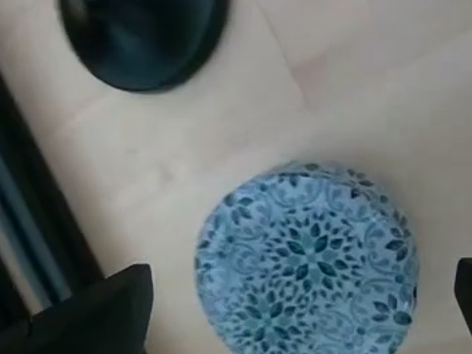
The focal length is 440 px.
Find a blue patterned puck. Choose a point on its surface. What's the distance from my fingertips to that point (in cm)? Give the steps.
Where the fingertips would meet: at (301, 276), depth ~ 11.0 cm
Blue patterned puck: at (309, 270), depth ~ 12.3 cm
Forward = object depth - fingertip depth = 12.3 - 11.0 = 1.3 cm
Right of the fingertips ~ 0.3 cm
Down from the fingertips ~ 0.1 cm
Straight-line distance = sqrt(forward**2 + right**2 + down**2) = sqrt(1.3**2 + 0.3**2 + 0.1**2) = 1.3 cm
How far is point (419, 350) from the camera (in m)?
0.154
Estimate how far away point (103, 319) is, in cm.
8.1
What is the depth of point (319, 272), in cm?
12.2
